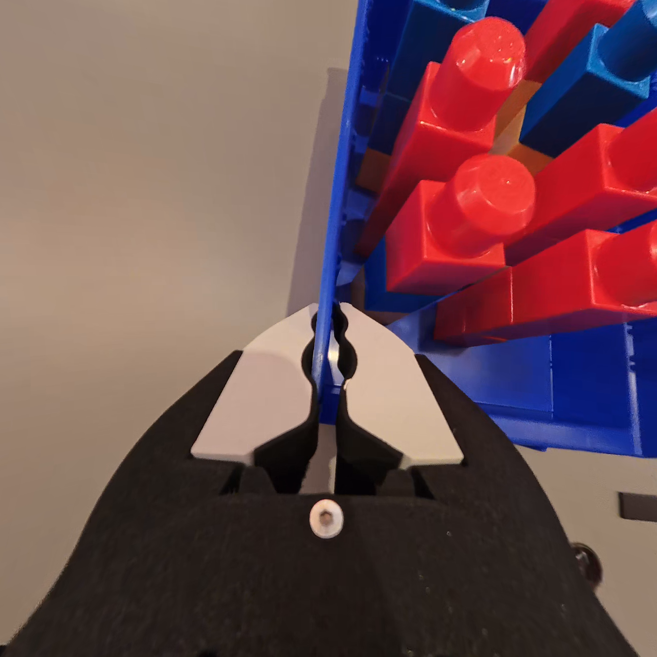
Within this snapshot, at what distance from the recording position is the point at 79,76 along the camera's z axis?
0.692 ft

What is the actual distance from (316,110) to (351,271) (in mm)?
148

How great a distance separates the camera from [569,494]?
0.685 feet

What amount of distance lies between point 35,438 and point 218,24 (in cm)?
34.5

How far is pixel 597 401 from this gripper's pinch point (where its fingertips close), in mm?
196

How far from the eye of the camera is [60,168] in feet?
0.648

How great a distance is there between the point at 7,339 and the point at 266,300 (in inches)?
6.44

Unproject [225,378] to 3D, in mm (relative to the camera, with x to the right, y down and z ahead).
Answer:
(-31, 15, 83)

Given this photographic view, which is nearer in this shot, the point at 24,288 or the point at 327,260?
the point at 327,260

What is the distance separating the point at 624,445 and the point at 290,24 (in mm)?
410

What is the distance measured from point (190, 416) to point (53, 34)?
338 millimetres

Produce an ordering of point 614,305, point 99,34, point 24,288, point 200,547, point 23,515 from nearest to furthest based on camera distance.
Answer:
point 200,547 < point 614,305 < point 23,515 < point 24,288 < point 99,34

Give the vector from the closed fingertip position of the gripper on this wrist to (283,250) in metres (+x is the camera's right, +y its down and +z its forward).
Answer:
(-0.035, -0.050, 0.067)

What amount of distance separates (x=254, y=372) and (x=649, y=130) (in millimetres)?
161

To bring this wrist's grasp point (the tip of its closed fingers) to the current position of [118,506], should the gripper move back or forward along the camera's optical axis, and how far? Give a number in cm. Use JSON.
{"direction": "back", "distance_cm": 9.0}

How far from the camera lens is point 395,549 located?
4.5 centimetres

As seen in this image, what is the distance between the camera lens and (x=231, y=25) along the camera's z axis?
23.8 cm

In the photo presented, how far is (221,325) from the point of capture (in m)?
0.196

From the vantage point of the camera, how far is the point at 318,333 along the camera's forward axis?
106mm

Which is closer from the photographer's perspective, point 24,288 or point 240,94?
point 24,288

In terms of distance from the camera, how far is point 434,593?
4.1 cm

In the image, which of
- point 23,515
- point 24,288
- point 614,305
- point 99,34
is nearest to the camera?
point 614,305

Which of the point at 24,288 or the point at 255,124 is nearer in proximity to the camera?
the point at 24,288

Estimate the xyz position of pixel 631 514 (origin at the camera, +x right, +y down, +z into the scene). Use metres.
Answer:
(0.232, 0.143, 0.212)

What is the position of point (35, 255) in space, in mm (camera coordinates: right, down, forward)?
(-197, -49, 186)

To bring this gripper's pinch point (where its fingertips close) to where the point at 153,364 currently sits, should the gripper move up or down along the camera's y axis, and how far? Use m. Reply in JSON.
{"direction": "down", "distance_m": 0.033}

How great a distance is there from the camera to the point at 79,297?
0.608 feet
